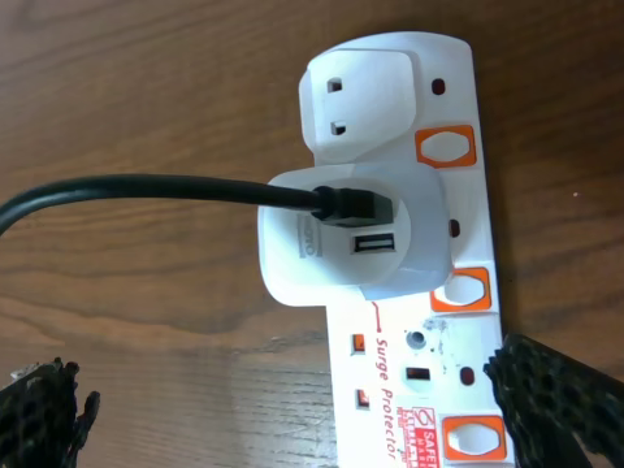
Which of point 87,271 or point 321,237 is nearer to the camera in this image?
point 321,237

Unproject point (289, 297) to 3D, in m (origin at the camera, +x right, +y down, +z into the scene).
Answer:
(-0.009, 0.023, 0.153)

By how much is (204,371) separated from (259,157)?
122 mm

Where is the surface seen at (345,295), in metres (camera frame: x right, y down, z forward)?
(0.011, 0.021, 0.145)

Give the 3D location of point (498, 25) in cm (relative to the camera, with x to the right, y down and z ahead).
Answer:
(7.8, -8.8, 18.4)

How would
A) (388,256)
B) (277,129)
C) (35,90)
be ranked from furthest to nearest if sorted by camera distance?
(35,90) → (277,129) → (388,256)

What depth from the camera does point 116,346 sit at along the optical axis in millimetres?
257

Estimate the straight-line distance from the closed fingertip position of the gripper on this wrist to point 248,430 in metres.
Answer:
0.146

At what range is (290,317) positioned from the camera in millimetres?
214

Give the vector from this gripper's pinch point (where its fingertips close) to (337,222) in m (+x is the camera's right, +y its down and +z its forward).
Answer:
(0.017, -0.038, 0.027)

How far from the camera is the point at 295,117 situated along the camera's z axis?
0.216m

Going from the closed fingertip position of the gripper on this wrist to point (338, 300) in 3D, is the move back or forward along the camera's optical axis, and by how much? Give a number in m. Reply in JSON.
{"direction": "forward", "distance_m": 0.053}

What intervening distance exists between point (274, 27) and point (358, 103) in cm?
8.5

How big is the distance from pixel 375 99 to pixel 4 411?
153 millimetres

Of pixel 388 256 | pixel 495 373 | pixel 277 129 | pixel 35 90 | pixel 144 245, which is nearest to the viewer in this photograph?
pixel 495 373

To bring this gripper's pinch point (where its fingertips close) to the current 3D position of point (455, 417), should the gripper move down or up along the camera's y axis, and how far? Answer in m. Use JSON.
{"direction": "down", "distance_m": 0.033}

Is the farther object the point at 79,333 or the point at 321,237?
the point at 79,333

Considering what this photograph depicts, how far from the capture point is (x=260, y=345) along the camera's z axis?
0.720ft

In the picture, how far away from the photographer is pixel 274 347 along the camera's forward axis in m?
0.217

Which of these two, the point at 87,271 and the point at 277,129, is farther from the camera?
the point at 87,271

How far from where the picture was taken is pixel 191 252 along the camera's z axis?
0.778 feet

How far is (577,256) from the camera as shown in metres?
0.172

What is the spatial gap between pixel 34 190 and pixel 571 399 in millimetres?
108

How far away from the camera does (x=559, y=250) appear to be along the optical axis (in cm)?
17.4

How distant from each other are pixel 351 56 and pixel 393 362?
123 mm

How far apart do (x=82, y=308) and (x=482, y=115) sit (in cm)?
26.1

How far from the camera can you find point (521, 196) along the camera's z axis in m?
0.179
